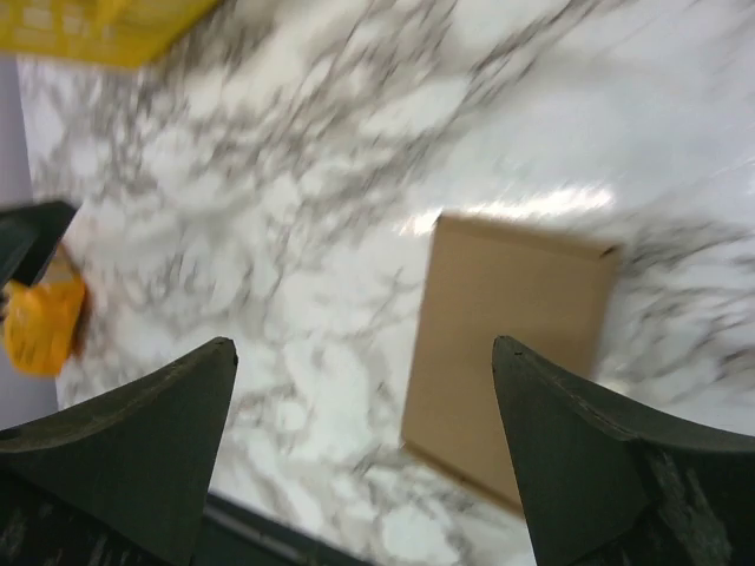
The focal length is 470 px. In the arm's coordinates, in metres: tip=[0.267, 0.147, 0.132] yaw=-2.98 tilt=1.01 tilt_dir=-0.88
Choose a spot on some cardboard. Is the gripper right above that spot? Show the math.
Cardboard: pixel (536, 285)
Going straight down, the gripper lands at: (486, 317)
Offset right in the picture ≈ 0.024 m
Offset up in the picture ≈ 0.015 m
Picture right, in the arm's axes = (cos(yaw), sin(yaw)) = (cos(-2.98), sin(-2.98)) = (-0.987, -0.161)
Picture up, in the arm's axes = (-sin(yaw), cos(yaw)) = (0.161, -0.987)
Move = offset right * picture right + offset up * picture up = 0.024 * (-0.987, -0.161) + 0.015 * (0.161, -0.987) = (-0.021, -0.019) m
Goal = tip + move = (0.267, 0.147) + (-0.021, -0.019) = (0.246, 0.128) m
Distance to move = sqrt((-0.021)^2 + (-0.019)^2) = 0.028 m
Lined up (within 0.02 m)? 0.028 >= 0.02, so no
